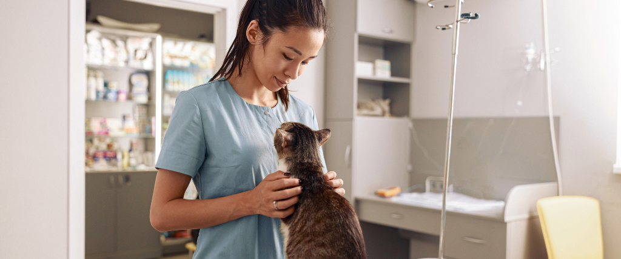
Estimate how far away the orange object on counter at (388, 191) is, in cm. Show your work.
Edge pixels: (376, 195), (401, 189)
Actual span ≈ 19.0 cm
Span in the image = √((401 - 376)² + (195 - 189)²) = 26 px
Focal length ≈ 390 px
Depth = focal length · actual span / span in the image = 390 · 19.0 / 26 = 285.0 cm
